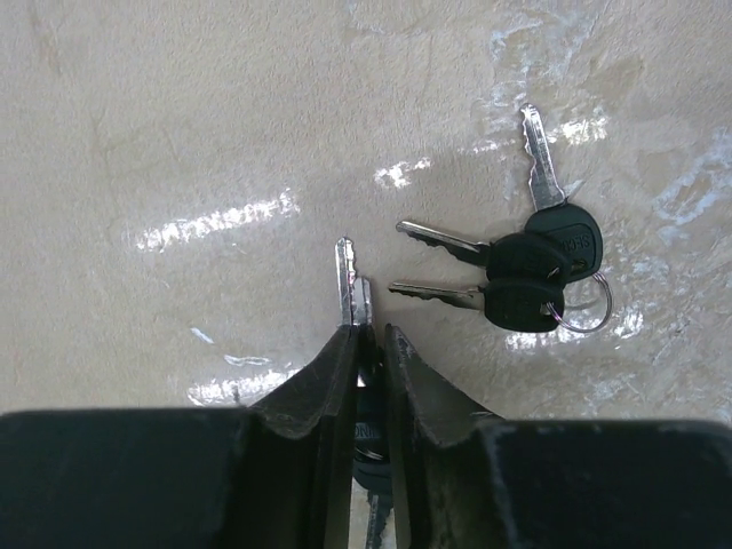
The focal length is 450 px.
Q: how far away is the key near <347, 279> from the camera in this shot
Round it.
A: 0.15 meters
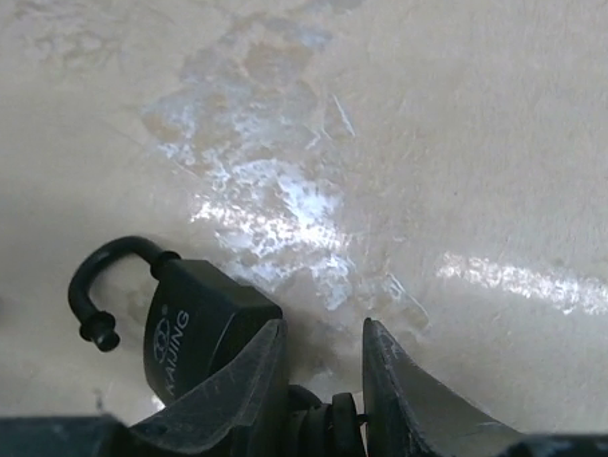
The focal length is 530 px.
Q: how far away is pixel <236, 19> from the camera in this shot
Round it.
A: 0.24 meters
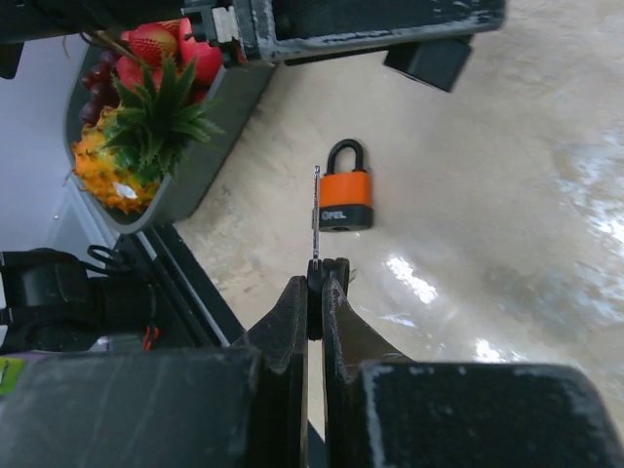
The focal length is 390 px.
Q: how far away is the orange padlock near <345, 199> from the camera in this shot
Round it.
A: 0.28 meters
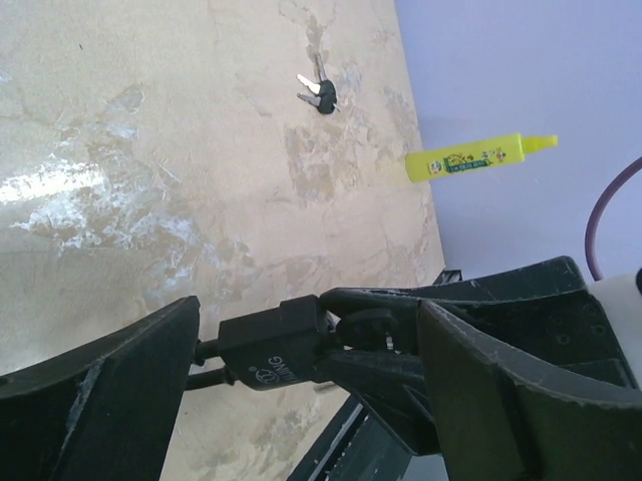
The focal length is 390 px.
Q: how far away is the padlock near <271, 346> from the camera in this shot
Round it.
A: 0.17 meters
